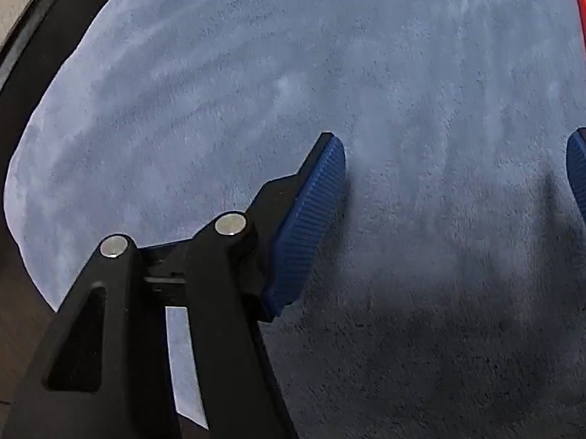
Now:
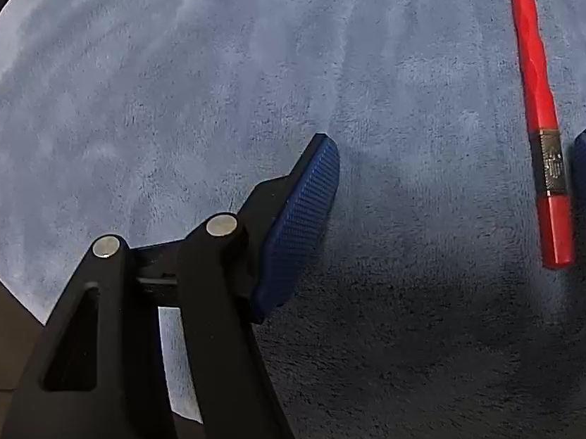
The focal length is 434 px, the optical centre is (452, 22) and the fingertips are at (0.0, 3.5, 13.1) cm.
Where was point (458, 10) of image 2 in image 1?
[549, 117]
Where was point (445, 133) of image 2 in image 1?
[537, 231]
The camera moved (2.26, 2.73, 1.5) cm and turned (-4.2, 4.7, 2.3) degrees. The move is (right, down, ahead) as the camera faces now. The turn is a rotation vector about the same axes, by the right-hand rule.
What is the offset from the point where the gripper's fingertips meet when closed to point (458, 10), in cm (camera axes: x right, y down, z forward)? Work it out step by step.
Same point in image 1: (549, 117)
Lens distortion: small
With the camera's turn undone = (549, 117) rotated by (4.2, -4.7, -2.3) degrees = (514, 80)
Disparity in y = 80 - 10 = 70 px
Pixels from centre = 80 - 22 = 58 px
Depth = (focal length * move down - pixels from centre * move ahead) / disparity = (434 * 2.73 - 58 * 1.5) / 70 = (1184.82 - 87) / 70 = 1097.82 / 70 = 15.7 cm
Right of the camera = (x - centre x) * depth / focal length = (458 - 452) * 15.7 / 434 = 0.2 cm
Down from the camera = (y - centre y) * depth / focal length = (10 - 22) * 15.7 / 434 = -0.4 cm
From the fingertips = (right, down, depth) - fingertips = (0.2, -0.4, 15.7) - (0.0, 3.5, 13.1) = (0.2, -3.9, 2.6) cm
Between the fingers? no
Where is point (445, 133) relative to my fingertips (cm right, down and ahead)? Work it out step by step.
Same point in image 1: (537, 231)
Lens distortion: too large to triangulate
Depth by eye ~ 12.4 cm
Right of the camera = (x - centre x) * depth / focal length = (445 - 452) * 12.4 / 434 = -0.2 cm
Down from the camera = (y - centre y) * depth / focal length = (133 - 22) * 12.4 / 434 = 3.2 cm
From the fingertips = (right, down, depth) - fingertips = (-0.2, 3.2, 12.4) - (0.0, 3.5, 13.1) = (-0.2, -0.3, -0.7) cm
Between the fingers? yes
